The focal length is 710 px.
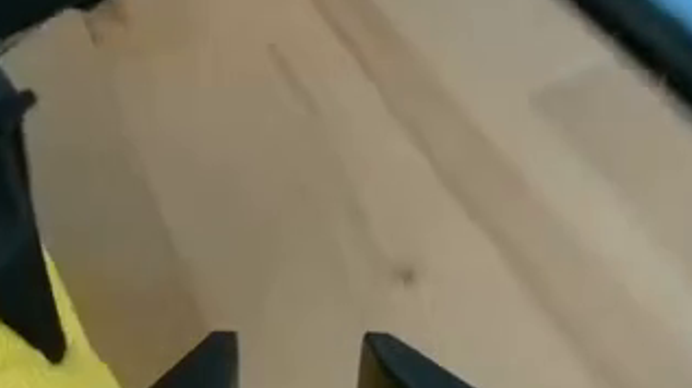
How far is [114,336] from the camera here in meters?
0.211

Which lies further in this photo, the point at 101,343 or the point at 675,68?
the point at 675,68

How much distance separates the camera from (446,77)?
11.21 inches

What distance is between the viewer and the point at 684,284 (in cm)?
22.9

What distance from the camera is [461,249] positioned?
23.5 cm

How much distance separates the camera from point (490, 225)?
241 mm

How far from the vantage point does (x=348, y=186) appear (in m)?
0.250

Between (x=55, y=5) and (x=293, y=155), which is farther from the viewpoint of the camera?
(x=293, y=155)

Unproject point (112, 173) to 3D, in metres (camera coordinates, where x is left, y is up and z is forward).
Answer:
(0.086, 0.008, 0.252)

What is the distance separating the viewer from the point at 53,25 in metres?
0.305

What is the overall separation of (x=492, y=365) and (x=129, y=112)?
0.163 metres

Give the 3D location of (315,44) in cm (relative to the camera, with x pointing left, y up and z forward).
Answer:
(1.4, 6.1, 29.7)

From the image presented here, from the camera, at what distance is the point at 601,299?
0.225 m

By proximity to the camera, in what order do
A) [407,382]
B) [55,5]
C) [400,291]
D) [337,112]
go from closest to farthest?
[407,382]
[55,5]
[400,291]
[337,112]

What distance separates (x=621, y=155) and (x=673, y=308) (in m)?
0.060

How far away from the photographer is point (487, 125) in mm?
269

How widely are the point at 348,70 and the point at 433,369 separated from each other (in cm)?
20.9

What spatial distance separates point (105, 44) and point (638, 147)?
0.694 ft

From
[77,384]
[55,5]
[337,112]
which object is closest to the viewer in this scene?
[55,5]

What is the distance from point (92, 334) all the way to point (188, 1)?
0.167 m

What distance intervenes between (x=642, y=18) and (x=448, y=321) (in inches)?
6.22

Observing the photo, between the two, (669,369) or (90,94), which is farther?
(90,94)

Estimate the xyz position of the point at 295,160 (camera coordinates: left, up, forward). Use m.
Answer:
(0.019, 0.012, 0.258)
